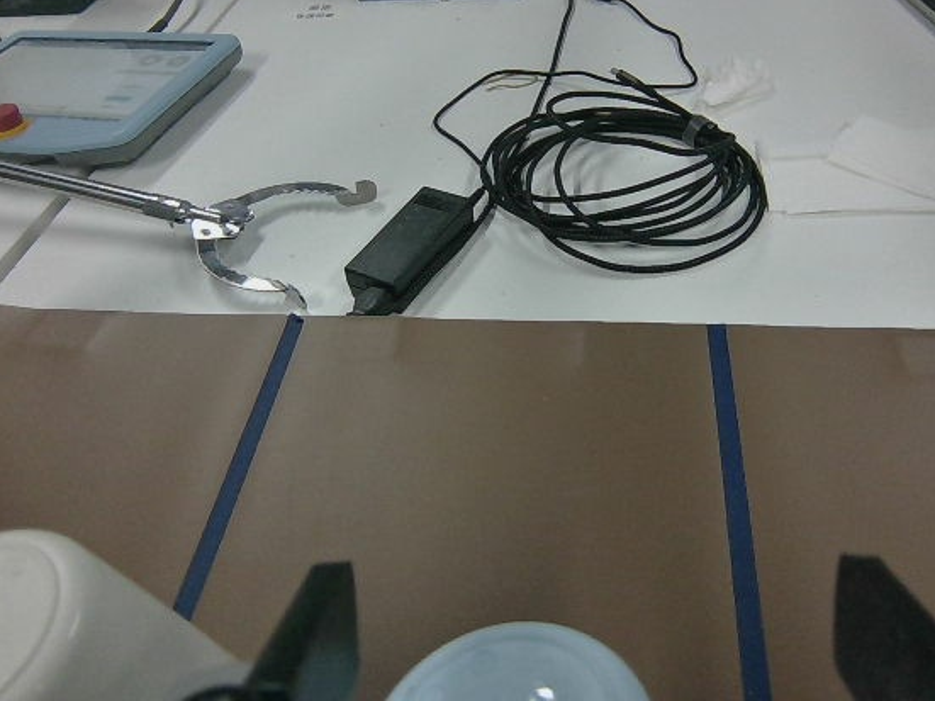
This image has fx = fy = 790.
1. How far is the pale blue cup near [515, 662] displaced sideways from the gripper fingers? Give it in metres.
0.015 to the left
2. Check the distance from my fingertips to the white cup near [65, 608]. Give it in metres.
0.113
